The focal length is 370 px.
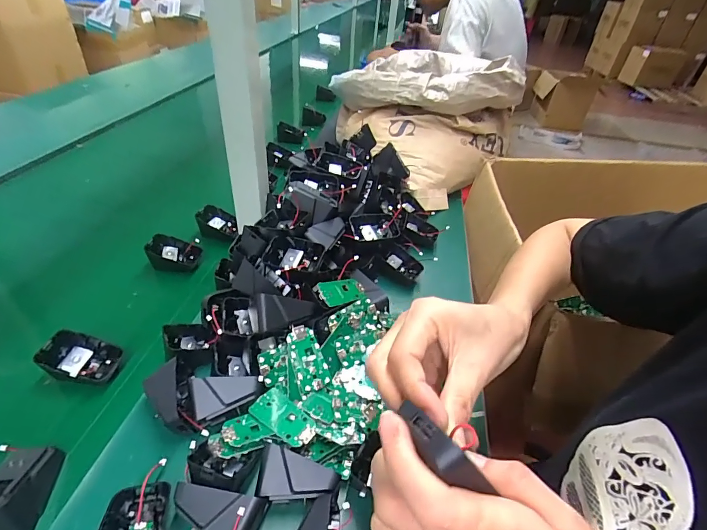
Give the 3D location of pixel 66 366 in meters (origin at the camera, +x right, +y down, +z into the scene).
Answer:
(-0.293, 0.104, 0.378)

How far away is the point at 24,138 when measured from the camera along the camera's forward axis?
97.8 cm

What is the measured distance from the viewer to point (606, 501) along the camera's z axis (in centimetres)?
22.8

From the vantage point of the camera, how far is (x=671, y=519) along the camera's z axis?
0.667 feet

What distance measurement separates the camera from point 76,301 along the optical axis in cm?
80.0

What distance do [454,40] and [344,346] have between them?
1030 millimetres

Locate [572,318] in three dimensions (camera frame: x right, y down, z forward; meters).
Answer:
(0.237, 0.058, 0.402)

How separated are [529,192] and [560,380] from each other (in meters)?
0.40

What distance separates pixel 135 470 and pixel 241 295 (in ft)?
0.61

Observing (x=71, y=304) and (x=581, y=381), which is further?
(x=71, y=304)

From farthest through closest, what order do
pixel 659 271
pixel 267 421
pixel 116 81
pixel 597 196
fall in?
1. pixel 116 81
2. pixel 597 196
3. pixel 267 421
4. pixel 659 271

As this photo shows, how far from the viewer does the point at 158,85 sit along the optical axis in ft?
4.38

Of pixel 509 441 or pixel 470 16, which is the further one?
pixel 470 16

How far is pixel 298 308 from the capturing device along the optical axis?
39.8cm

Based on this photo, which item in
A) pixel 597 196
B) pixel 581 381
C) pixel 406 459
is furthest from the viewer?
pixel 597 196

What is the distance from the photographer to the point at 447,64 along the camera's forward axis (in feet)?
2.68

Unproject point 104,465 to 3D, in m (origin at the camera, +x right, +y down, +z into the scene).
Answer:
(-0.211, 0.170, 0.314)

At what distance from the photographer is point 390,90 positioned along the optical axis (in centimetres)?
74.0

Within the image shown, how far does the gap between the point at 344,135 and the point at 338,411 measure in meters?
0.63

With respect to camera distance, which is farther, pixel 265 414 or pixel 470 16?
pixel 470 16

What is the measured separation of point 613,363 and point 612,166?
1.401 feet

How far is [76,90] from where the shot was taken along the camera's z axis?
1.12 metres

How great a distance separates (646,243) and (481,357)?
0.17 meters
